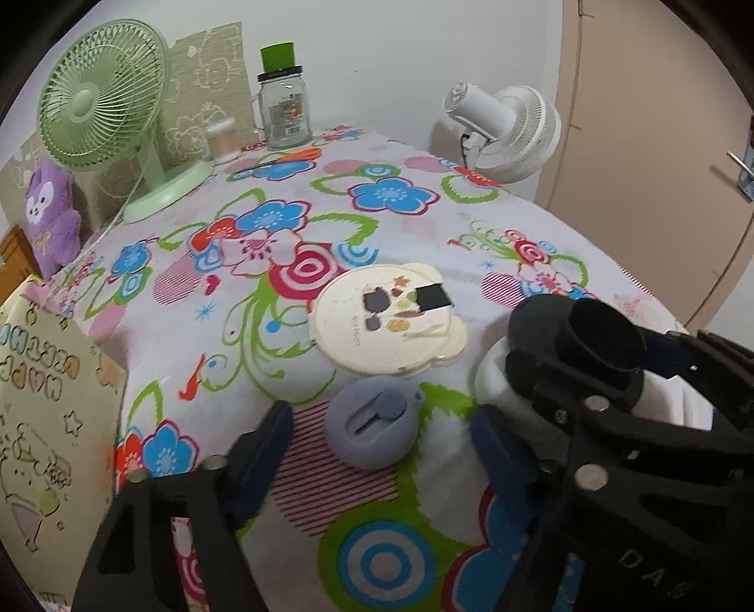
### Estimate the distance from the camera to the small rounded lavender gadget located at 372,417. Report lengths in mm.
Depth: 113 mm.

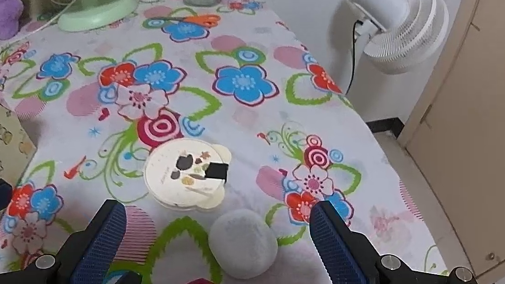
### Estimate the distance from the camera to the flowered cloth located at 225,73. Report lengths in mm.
Depth: 358 mm.

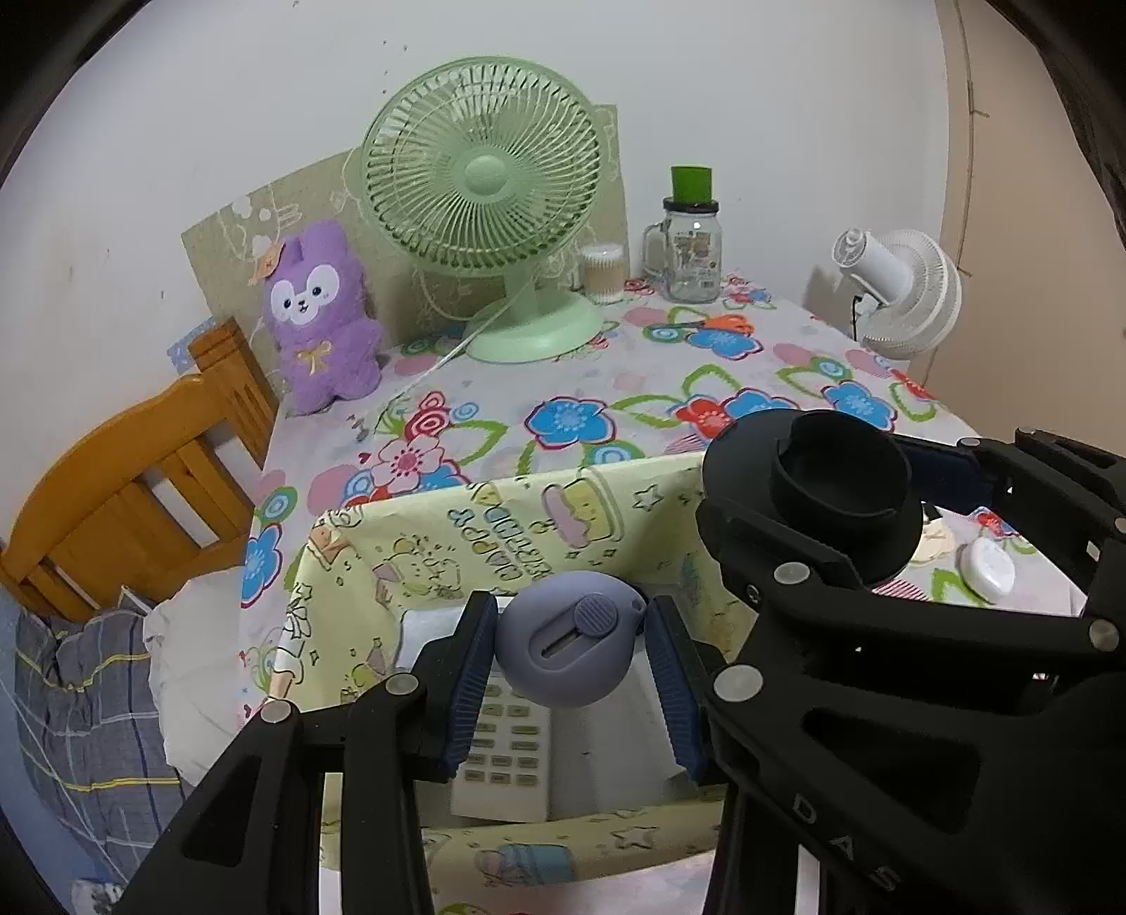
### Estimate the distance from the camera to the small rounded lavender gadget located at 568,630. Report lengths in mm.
Depth: 114 mm.

